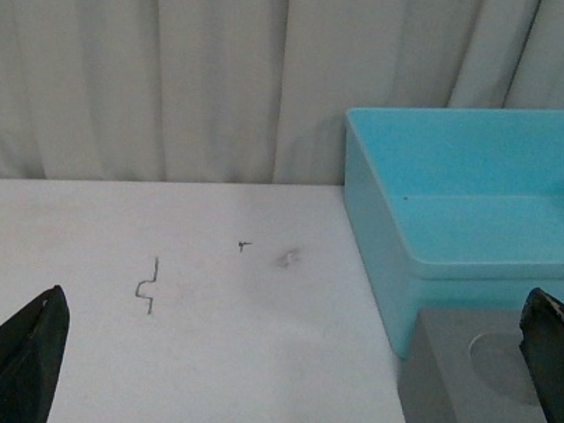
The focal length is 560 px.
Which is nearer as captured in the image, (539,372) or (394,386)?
(539,372)

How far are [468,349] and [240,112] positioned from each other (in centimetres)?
32.5

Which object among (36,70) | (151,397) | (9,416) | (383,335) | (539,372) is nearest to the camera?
(9,416)

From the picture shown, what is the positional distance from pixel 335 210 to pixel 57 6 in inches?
13.17

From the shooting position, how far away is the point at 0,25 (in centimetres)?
49.4

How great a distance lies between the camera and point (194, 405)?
38.9 centimetres

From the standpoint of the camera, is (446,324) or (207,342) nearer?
(446,324)

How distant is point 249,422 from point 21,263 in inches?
10.26

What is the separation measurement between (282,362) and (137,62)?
308 mm

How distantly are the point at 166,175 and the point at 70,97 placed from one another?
13.5 centimetres

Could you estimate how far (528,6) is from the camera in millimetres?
518

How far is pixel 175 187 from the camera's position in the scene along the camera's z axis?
60.9cm

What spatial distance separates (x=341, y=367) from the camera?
42.5 cm

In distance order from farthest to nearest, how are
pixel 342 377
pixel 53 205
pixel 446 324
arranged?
pixel 53 205 → pixel 342 377 → pixel 446 324

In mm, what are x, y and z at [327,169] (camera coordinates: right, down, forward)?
(49, -46, 617)

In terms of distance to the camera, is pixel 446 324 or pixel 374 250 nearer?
pixel 446 324

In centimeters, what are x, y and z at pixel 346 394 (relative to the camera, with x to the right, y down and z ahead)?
(4.5, 12.8, 40.6)

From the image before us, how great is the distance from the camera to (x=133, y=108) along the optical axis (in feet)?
1.819

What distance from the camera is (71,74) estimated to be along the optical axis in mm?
515

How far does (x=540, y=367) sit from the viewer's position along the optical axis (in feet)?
0.331

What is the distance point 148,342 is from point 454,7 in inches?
15.84

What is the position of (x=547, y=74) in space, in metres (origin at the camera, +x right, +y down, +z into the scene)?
(0.260, -0.135, 0.560)

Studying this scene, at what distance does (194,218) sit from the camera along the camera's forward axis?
22.23 inches
